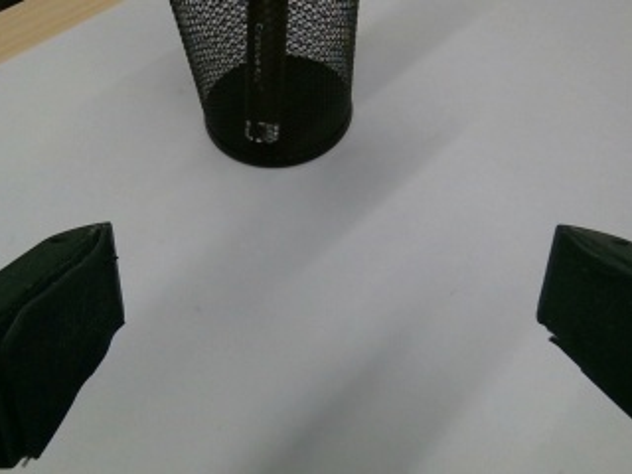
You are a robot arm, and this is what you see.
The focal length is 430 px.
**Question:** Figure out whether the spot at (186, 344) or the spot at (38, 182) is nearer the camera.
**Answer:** Of the spot at (38, 182) and the spot at (186, 344), the one in front from the camera's view is the spot at (186, 344).

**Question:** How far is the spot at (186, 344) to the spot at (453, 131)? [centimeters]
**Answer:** In the real scene, the spot at (186, 344) and the spot at (453, 131) are separated by 17.4 cm, point to point.

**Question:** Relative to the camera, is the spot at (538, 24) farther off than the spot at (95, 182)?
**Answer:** Yes.

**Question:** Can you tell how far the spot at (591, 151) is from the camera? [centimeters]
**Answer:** The camera is separated from the spot at (591, 151) by 22.7 cm.

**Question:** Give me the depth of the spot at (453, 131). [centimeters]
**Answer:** The range from the camera to the spot at (453, 131) is 23.5 cm.

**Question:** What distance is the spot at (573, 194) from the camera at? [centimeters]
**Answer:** The distance from the camera to the spot at (573, 194) comes out to 21.4 cm.

